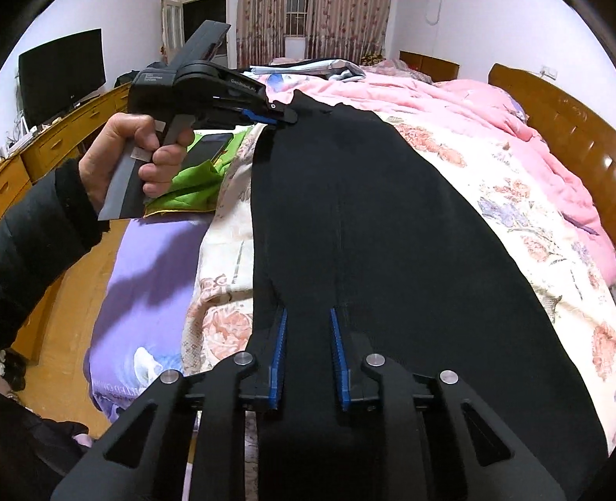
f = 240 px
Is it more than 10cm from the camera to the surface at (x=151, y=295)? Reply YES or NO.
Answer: YES
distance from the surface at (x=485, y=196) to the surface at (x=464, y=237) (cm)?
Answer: 18.0cm
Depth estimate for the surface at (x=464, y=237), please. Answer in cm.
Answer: 16.3cm
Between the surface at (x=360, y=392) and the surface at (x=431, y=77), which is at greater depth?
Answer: The surface at (x=431, y=77)
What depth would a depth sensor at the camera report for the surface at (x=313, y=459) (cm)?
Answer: 7.2cm
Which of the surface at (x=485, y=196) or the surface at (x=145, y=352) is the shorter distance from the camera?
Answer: The surface at (x=145, y=352)
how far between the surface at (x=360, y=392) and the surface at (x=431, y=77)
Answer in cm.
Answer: 331.0cm
